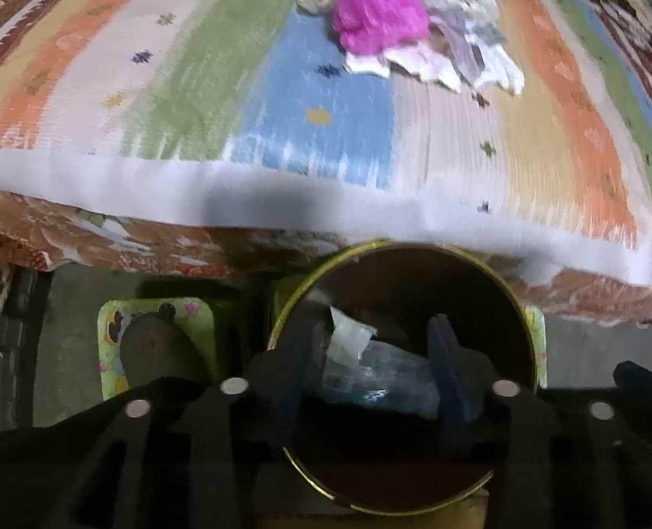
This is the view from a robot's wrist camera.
far object pixel (478, 151) vs pixel (138, 331): Pixel (138, 331).
farther target (the striped cover seen at (202, 65), pixel (300, 359)): The striped cover seen at (202, 65).
pixel (579, 25) depth: 42.6 cm.
pixel (349, 36) ↔ the striped cover seen at (202, 65) distance: 13.4 cm.
pixel (152, 305) vs pixel (349, 36) farther: Pixel (152, 305).
